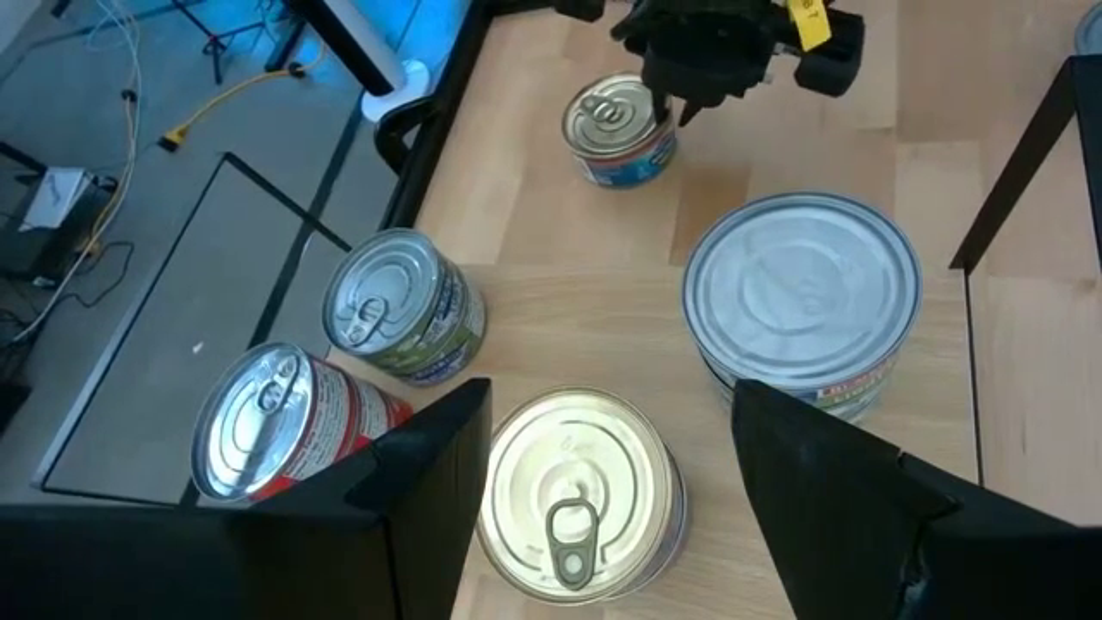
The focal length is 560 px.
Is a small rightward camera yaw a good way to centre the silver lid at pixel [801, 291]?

Yes

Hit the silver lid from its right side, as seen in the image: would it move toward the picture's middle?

Yes

